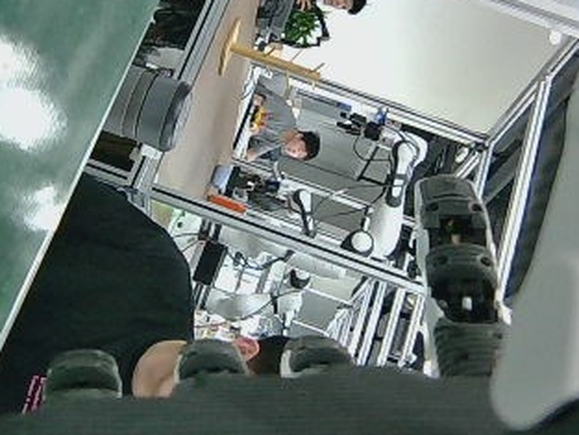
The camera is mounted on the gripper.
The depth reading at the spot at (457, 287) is 203 millimetres.
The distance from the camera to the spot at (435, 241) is 212 millimetres.
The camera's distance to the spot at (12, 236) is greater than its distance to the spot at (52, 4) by 36 millimetres.
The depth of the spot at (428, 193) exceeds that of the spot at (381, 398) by 123 millimetres.
